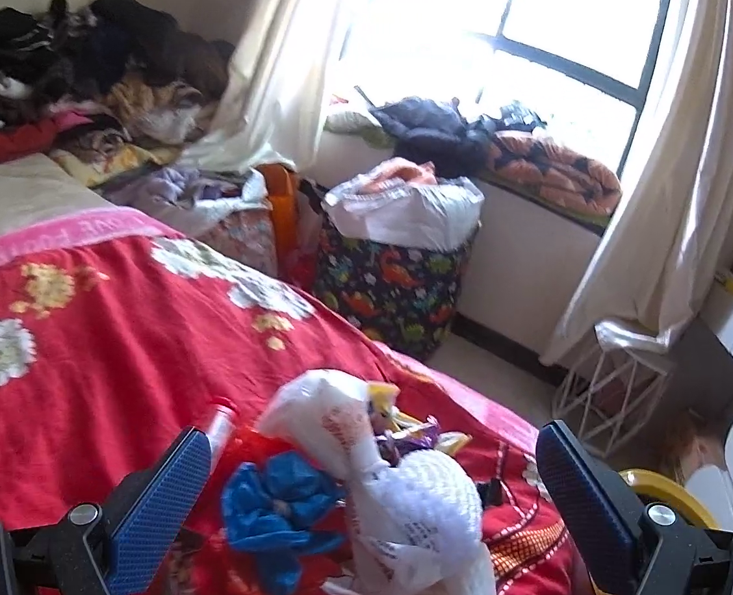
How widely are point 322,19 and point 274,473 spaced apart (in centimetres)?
184.1

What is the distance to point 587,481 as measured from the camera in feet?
0.249

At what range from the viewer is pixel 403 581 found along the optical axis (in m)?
0.173

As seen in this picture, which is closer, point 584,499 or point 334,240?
point 584,499

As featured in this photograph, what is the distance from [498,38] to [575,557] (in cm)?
240.3

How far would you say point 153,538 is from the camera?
0.068m

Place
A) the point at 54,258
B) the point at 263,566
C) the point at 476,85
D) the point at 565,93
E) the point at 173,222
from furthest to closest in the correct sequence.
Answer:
the point at 476,85
the point at 565,93
the point at 173,222
the point at 54,258
the point at 263,566

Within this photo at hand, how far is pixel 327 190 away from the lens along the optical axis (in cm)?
174.0

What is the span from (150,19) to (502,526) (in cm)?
184.9

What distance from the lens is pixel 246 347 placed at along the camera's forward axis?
0.398m

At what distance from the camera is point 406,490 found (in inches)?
6.26

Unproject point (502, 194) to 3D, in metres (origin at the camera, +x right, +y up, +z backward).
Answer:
(0.520, 0.400, -1.445)

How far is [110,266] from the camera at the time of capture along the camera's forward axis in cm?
46.1

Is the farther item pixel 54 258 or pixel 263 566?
pixel 54 258

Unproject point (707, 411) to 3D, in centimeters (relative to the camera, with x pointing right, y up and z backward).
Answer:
(137.5, -43.0, -112.5)

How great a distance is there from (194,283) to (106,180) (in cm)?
117.2

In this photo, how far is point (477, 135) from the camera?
1.407 meters

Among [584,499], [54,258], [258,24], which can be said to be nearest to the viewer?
[584,499]

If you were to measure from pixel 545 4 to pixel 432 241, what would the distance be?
179.4 cm

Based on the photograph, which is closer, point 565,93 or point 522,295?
point 522,295

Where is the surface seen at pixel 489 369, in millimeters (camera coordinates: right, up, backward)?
(488, -283, -1519)

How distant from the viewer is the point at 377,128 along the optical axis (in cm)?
163.5

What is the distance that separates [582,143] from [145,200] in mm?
1703
